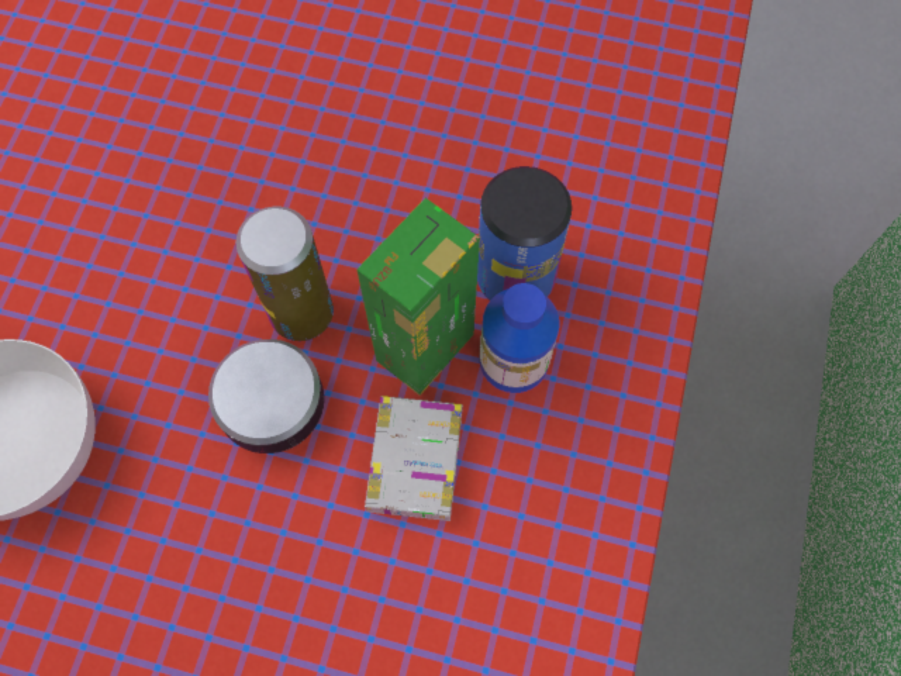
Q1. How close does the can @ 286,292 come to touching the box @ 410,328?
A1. 5 centimeters

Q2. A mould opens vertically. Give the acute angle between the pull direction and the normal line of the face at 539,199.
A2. 0°

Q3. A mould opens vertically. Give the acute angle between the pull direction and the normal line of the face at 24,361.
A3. 70°

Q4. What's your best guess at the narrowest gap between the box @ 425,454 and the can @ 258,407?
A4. 5 centimeters

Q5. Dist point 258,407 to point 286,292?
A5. 10 centimeters

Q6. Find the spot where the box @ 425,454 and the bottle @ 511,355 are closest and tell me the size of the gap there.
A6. 3 centimeters

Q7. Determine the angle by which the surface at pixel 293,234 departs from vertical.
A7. 90°

